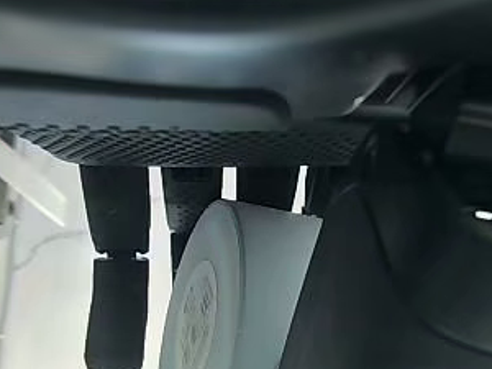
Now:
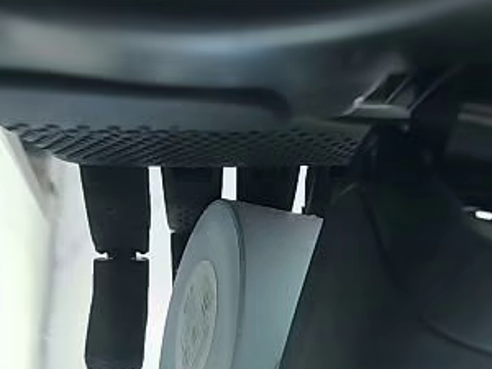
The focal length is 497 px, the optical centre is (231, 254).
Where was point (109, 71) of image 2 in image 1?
on the gripper
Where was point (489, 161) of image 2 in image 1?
on the gripper
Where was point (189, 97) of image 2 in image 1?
on the gripper
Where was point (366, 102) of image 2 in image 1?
on the gripper
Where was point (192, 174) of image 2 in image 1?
on the gripper
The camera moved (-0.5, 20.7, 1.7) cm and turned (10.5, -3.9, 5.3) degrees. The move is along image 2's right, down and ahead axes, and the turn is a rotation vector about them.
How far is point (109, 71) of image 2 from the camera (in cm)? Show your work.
In image 1: it moves with the camera, so can't triangulate
Depth ~ 6.0 cm
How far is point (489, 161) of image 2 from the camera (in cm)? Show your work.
In image 1: it moves with the camera, so can't triangulate
Depth ~ 6.0 cm
